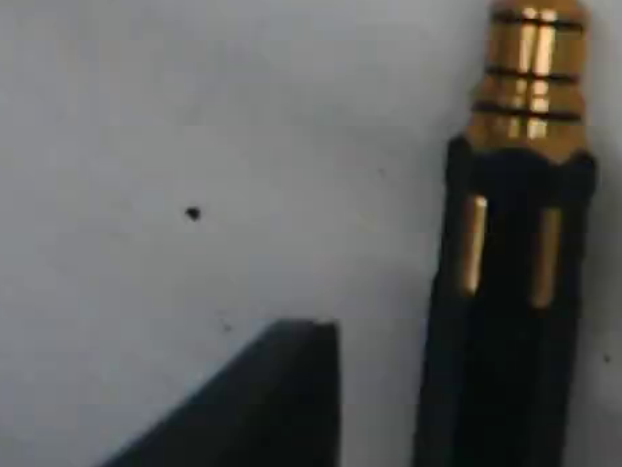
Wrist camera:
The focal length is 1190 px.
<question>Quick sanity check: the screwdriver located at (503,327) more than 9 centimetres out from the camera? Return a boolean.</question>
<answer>true</answer>
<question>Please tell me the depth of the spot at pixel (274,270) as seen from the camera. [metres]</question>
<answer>0.163 metres</answer>
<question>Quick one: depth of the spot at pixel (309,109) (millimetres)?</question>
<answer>158 millimetres</answer>
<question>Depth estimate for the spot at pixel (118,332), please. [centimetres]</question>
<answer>16.9 centimetres</answer>
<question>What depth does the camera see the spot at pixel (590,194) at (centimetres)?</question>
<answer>14.4 centimetres</answer>
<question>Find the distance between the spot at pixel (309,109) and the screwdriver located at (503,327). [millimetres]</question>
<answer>40 millimetres</answer>
